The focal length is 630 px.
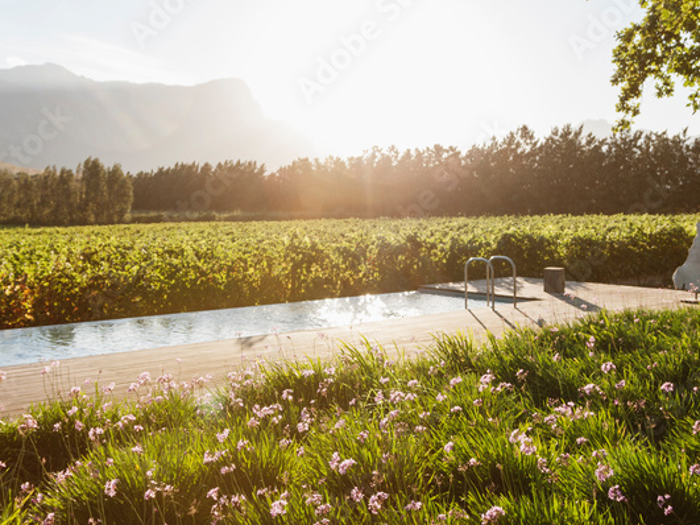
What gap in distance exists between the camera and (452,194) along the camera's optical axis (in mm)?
46326

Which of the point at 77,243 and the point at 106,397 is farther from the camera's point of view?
the point at 77,243

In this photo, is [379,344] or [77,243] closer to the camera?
[379,344]

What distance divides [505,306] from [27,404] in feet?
24.2

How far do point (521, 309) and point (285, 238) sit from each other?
665cm

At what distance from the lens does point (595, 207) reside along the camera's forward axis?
45.3 m

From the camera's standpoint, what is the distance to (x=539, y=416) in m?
4.00

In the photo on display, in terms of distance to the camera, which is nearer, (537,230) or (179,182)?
(537,230)

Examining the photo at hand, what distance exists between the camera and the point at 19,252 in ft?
38.0

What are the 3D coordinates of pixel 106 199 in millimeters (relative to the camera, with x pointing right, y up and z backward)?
(-17377, 4444, -42931)

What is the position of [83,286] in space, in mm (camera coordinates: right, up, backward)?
(-4293, -392, -9734)

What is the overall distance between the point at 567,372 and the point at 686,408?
800 millimetres

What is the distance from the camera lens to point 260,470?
341 centimetres

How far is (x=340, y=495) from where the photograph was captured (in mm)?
3147

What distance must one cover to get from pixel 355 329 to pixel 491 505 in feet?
17.0

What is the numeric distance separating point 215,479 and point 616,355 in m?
3.65

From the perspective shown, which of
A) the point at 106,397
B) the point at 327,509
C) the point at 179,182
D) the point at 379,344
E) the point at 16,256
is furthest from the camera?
the point at 179,182

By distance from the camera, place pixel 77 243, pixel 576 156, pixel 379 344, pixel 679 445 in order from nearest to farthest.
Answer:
pixel 679 445
pixel 379 344
pixel 77 243
pixel 576 156

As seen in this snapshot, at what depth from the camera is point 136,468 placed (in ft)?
10.5

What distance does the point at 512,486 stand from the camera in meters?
3.27

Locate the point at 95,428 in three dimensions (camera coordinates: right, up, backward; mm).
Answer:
(-1603, -1036, -3845)

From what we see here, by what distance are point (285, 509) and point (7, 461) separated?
2.16m

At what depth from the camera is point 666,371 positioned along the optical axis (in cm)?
507
